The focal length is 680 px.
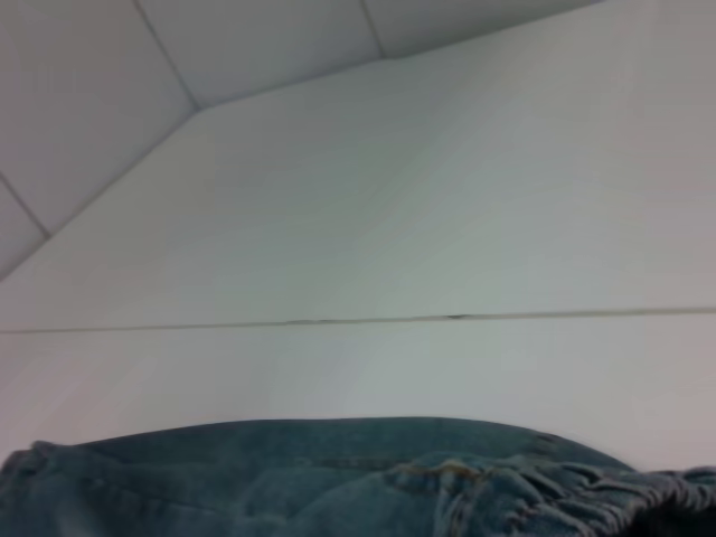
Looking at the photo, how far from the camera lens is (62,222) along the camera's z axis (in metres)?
1.00

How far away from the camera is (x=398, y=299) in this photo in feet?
1.69

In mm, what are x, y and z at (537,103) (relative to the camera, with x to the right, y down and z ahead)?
(178, -172, 699)

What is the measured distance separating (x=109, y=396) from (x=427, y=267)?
285 millimetres

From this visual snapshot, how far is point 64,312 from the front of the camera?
749 mm

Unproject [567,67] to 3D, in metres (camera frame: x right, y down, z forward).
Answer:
(0.221, -0.221, 0.744)

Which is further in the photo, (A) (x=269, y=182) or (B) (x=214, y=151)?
(B) (x=214, y=151)

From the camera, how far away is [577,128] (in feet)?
2.04

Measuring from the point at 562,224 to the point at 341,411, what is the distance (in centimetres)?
21.8

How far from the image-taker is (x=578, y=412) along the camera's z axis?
0.36m

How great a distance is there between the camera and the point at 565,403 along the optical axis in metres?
0.37

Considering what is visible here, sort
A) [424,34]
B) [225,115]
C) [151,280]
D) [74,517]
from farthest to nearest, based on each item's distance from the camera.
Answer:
[225,115] > [424,34] > [151,280] > [74,517]

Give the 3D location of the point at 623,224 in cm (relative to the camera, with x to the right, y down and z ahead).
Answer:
(18.2, -3.3, 48.0)

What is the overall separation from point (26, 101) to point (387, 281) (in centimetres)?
67.2

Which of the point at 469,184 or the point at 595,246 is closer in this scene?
the point at 595,246

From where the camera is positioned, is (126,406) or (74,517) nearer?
(74,517)

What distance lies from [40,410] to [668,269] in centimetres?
51.6

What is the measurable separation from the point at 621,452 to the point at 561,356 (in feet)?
0.26

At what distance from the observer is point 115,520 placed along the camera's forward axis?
0.43 metres

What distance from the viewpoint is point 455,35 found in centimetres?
94.6

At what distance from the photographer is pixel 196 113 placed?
1.21 m

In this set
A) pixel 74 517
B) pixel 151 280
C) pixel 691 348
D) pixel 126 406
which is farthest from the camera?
pixel 151 280

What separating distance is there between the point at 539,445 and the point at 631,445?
0.04 meters
